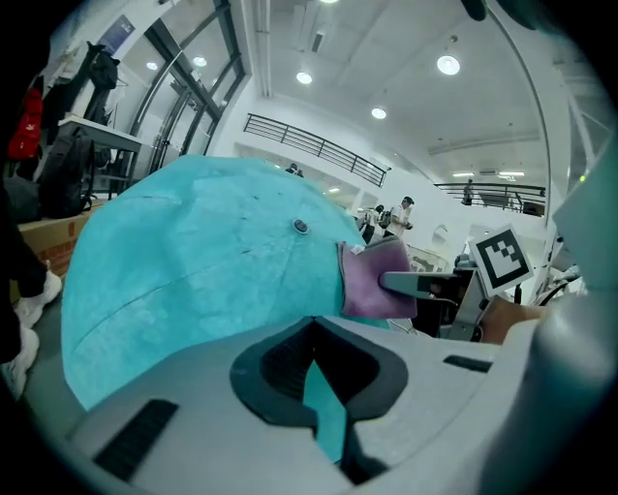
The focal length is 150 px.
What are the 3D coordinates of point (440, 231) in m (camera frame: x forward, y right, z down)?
(3.023, 3.414, -0.412)

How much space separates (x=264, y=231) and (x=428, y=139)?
8.380 m

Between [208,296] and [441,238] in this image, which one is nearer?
[208,296]

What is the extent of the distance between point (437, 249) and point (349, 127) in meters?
5.471

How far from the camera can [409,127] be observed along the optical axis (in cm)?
431.7

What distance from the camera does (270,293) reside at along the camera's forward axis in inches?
5.50

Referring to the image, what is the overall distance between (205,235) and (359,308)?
20.5cm

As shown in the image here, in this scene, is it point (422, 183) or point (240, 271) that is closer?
point (240, 271)

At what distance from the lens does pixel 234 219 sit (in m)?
0.160

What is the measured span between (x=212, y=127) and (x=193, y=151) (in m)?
1.082

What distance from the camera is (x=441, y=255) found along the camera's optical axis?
9.328 ft

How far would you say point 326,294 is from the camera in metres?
0.174

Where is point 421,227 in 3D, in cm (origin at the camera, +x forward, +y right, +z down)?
(347.3, 316.7, -55.9)

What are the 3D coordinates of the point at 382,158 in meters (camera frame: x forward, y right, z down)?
(5.428, 3.228, -3.933)

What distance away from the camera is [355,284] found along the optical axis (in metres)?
0.202

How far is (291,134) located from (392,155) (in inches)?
179.11

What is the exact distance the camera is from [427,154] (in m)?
5.278

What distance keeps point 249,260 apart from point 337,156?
20.579 ft

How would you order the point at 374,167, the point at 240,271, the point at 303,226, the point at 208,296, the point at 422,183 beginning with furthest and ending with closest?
the point at 374,167
the point at 422,183
the point at 303,226
the point at 240,271
the point at 208,296

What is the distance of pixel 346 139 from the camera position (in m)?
4.951

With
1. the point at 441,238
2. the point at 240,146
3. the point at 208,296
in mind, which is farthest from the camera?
the point at 240,146

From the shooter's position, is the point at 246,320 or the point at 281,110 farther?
the point at 281,110

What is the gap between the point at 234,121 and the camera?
349.7cm
